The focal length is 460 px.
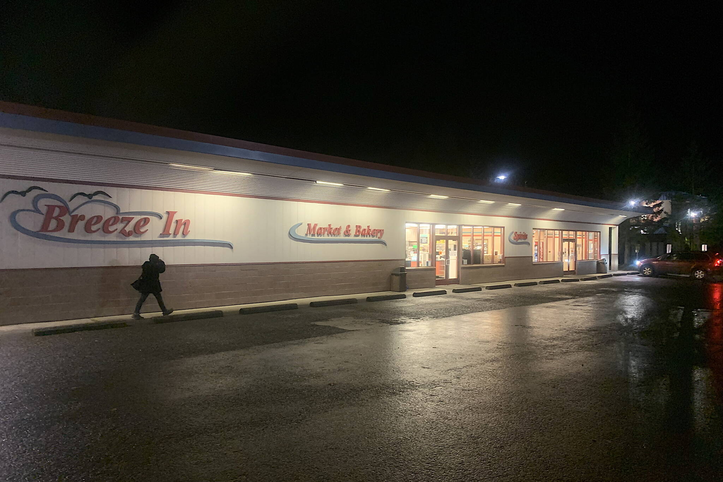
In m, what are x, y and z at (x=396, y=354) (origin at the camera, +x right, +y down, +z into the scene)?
(0.64, 2.09, 8.45)

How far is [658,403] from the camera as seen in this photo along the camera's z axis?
231 inches

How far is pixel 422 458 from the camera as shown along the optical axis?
4.30 meters

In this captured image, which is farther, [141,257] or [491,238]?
[491,238]

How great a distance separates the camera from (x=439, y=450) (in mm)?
4469

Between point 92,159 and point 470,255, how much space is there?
17112 mm

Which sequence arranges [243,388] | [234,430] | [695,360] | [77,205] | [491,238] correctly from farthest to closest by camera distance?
1. [491,238]
2. [77,205]
3. [695,360]
4. [243,388]
5. [234,430]

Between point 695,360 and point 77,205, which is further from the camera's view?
point 77,205

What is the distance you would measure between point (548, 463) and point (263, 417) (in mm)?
3065

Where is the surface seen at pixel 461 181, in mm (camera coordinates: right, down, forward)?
(4318, -2574, 19781)

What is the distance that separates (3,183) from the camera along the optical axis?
11.1m

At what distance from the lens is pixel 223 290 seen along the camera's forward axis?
48.1ft

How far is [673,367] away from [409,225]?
1343cm

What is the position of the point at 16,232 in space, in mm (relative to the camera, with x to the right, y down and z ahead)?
(-8492, -217, 11281)

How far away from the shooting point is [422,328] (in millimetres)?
11141

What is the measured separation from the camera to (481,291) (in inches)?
797

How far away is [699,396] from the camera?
245 inches

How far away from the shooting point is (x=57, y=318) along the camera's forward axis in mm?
11719

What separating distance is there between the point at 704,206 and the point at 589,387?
44475 mm

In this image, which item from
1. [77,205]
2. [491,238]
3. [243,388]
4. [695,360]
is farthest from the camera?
[491,238]

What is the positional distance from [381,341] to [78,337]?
662cm

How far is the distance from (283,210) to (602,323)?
34.2 ft

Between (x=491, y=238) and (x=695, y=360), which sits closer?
(x=695, y=360)
